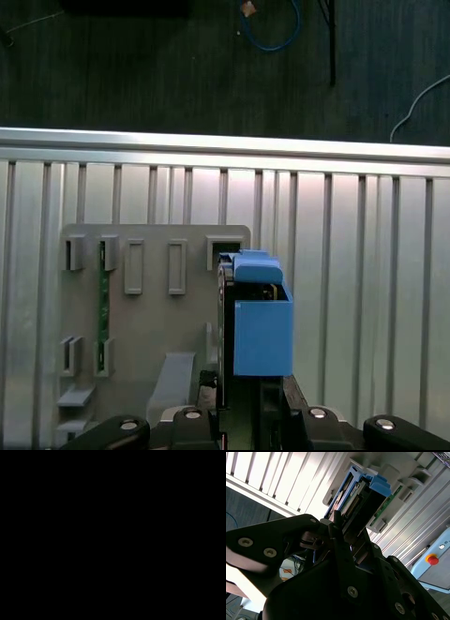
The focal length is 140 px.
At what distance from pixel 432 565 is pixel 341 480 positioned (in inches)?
15.40

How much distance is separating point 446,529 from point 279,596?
0.493m

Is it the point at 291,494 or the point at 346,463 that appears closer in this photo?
the point at 346,463

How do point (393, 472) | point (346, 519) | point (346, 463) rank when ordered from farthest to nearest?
1. point (346, 463)
2. point (393, 472)
3. point (346, 519)

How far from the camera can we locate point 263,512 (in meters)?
1.310

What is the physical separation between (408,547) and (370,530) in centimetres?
15.5

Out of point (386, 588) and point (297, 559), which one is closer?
point (386, 588)

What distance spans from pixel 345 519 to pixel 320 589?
8.1 cm

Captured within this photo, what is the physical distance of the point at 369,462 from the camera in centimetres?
34.7

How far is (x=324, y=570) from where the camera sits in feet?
0.260

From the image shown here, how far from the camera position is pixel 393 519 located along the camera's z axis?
1.408ft

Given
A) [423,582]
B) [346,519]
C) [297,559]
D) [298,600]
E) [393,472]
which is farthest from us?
[297,559]

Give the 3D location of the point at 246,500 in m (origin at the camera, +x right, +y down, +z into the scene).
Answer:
(-0.835, -0.318, 1.256)

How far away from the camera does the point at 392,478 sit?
9.28 inches

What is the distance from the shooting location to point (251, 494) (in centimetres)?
40.1

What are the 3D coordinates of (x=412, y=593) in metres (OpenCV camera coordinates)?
(0.053, 0.041, 0.097)

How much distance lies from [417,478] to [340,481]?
0.644 feet

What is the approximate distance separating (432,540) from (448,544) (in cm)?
4.6

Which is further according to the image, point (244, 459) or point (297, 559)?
point (297, 559)

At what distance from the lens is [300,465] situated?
36.0 cm

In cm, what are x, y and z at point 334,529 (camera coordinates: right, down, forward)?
(-0.3, -0.5, 11.2)

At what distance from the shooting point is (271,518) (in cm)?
133.1

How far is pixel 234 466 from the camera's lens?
365 mm
